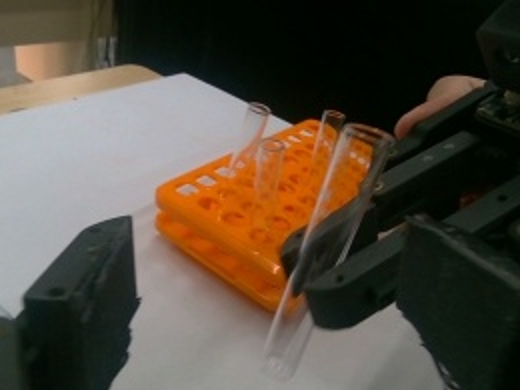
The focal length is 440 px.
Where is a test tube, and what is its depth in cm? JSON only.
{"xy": [363, 145], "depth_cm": 12.9}
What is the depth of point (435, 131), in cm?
17.6
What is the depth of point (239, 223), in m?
0.303
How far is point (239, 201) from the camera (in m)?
0.319
